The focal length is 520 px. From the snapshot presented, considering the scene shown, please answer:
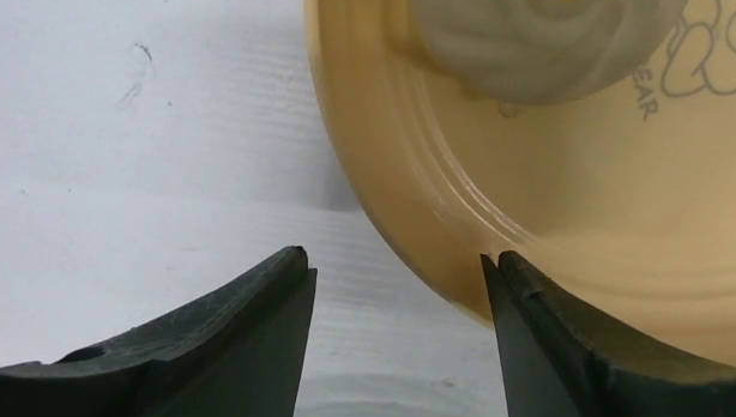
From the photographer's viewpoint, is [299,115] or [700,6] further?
[299,115]

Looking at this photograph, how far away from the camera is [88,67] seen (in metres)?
0.154

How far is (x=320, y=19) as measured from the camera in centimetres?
11.1

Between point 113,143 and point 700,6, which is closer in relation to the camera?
point 700,6

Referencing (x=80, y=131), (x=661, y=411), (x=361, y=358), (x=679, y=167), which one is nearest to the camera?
(x=661, y=411)

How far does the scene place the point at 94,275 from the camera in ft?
0.654

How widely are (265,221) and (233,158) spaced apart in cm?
2.4

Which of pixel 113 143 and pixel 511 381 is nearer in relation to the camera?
pixel 511 381

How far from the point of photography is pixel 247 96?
0.151 meters

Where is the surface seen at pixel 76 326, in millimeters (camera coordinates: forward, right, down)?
(217, -115, 47)

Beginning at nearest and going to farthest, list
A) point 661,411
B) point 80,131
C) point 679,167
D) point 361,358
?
1. point 661,411
2. point 679,167
3. point 80,131
4. point 361,358

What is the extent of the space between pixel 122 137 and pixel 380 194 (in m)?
0.086

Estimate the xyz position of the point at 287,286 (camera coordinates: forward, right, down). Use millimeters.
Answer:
(123, -18, 18)

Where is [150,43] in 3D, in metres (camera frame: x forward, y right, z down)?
(0.147, -0.059, -0.045)

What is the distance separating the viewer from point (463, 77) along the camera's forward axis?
0.358ft

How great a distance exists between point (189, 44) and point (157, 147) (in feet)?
0.119

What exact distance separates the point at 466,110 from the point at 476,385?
11.8 centimetres

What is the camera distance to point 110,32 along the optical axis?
0.482ft

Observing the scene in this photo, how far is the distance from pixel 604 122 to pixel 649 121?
12 millimetres

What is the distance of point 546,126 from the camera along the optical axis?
0.137 meters

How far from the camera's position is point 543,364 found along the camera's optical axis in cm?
8.6

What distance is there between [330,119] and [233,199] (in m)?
0.063

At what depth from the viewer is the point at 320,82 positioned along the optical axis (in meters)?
0.118
